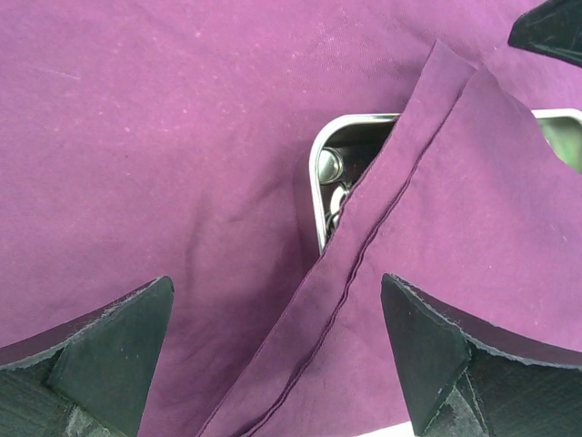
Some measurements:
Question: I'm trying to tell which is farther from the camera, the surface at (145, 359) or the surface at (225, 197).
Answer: I'd go with the surface at (225, 197).

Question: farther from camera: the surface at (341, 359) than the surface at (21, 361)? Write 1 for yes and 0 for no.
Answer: 1

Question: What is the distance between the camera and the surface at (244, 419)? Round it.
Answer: The depth is 18 cm.

